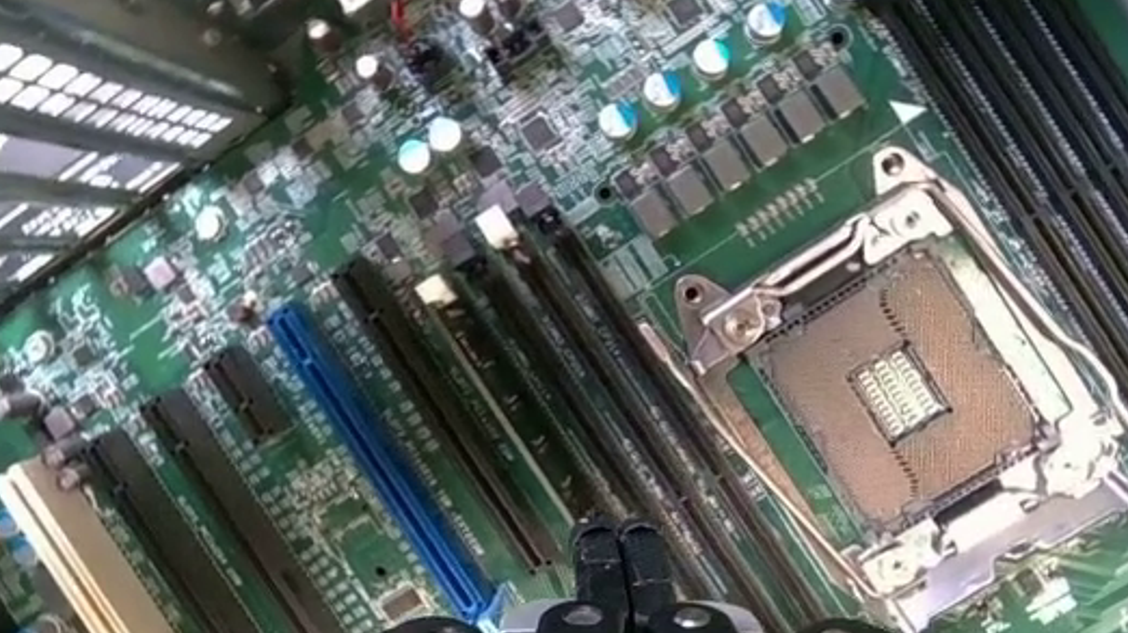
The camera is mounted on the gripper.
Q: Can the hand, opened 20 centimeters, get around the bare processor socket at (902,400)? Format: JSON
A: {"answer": true}
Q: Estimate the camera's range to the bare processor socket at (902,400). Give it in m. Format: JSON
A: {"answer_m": 0.206}
